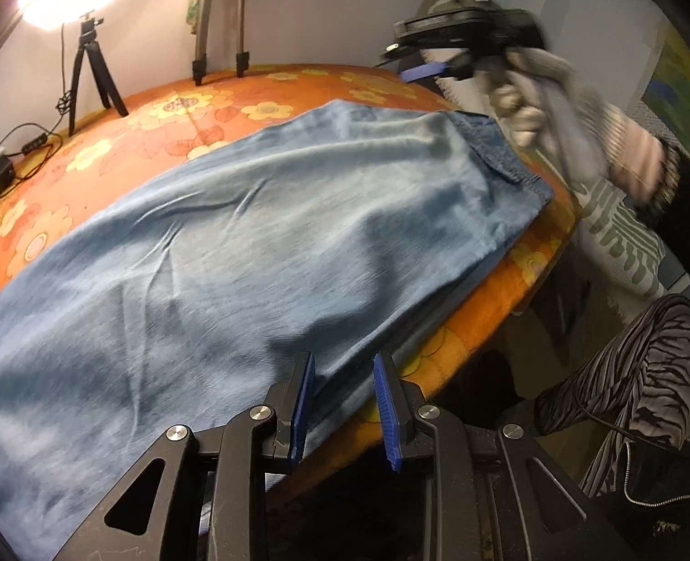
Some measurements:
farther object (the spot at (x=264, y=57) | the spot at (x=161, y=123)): the spot at (x=264, y=57)
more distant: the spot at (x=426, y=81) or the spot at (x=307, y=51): the spot at (x=426, y=81)
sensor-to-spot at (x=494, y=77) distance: 179 mm
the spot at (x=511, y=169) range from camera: 306 mm
